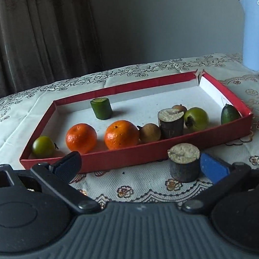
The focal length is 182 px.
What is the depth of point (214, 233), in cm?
4.4
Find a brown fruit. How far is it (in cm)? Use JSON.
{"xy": [149, 133], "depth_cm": 22.7}
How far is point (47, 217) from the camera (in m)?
0.049
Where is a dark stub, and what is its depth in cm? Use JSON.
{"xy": [171, 123], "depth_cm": 22.5}
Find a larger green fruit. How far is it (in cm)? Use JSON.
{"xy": [196, 118], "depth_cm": 23.4}
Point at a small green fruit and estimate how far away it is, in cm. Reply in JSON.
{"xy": [43, 146], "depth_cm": 22.2}
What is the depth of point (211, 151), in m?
0.210
